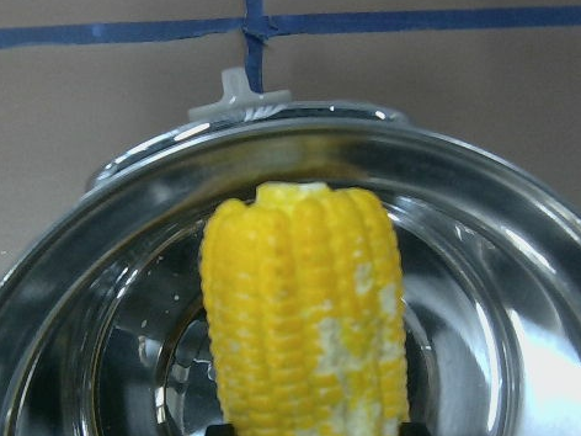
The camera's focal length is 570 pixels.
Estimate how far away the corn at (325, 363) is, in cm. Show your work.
Actual size ≈ 5.1 cm
Edges: (217, 369), (404, 360)
Size in pixels = √((404 − 217)² + (369 − 360)²) = 187 px
Distance from the camera = focal length × actual size ÷ size in pixels = 570 × 5.1 ÷ 187 = 15.5 cm
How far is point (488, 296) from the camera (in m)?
0.244
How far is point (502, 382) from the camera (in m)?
0.260
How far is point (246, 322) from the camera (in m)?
0.146
